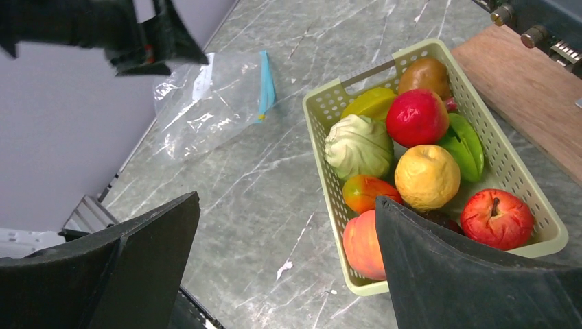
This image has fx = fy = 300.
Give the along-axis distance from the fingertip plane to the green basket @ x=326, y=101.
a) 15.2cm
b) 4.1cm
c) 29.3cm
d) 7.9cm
c
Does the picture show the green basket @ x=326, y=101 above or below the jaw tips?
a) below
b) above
b
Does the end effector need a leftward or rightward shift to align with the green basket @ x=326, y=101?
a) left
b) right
b
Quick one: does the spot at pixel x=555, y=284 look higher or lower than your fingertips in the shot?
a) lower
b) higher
a
